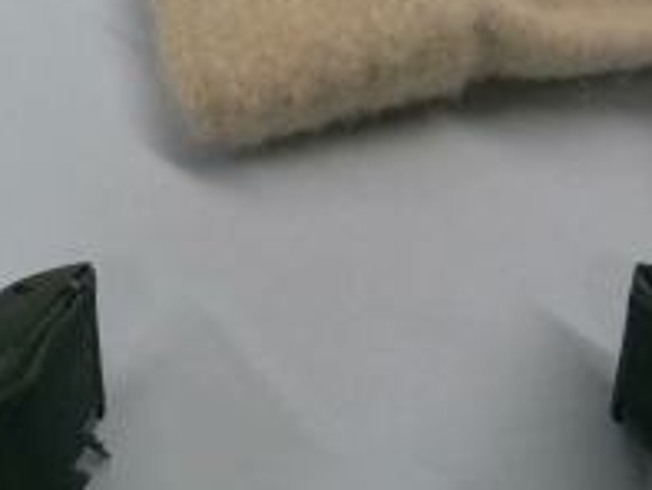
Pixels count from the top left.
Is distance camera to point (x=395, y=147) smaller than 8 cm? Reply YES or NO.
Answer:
NO
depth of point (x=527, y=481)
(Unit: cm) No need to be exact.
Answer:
Its depth is about 10 cm.
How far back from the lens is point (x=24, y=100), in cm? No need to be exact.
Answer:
Approximately 13 cm.
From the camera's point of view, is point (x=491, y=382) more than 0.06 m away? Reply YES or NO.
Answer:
YES
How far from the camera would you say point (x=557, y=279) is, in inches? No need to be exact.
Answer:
5 in from the camera.
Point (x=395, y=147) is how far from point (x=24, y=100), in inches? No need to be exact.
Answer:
Around 3 in.
